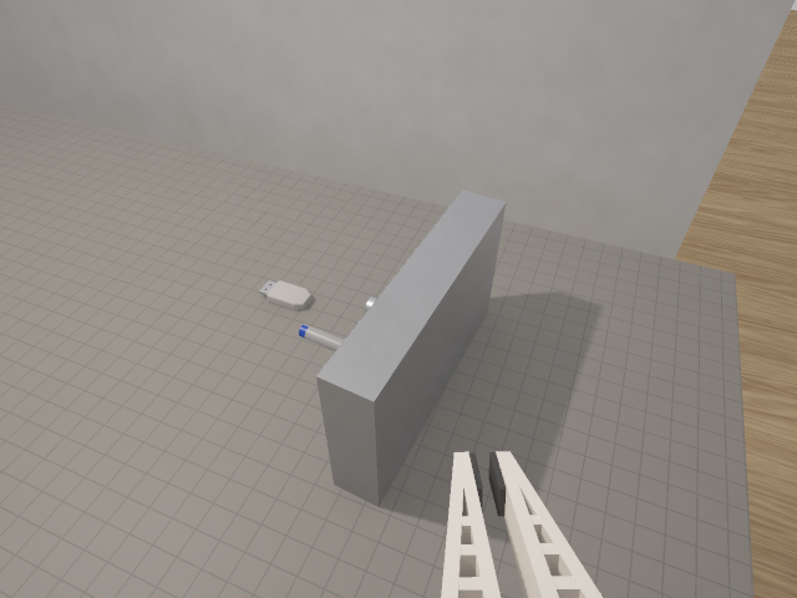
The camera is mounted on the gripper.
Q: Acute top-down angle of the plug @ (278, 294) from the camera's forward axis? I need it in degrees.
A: 67
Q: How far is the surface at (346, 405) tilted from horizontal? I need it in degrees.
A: 90
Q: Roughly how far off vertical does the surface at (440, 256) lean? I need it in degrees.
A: 90
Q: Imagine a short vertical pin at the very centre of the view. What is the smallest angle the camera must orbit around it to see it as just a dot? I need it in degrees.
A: 46
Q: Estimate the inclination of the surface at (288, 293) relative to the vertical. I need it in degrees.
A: 89
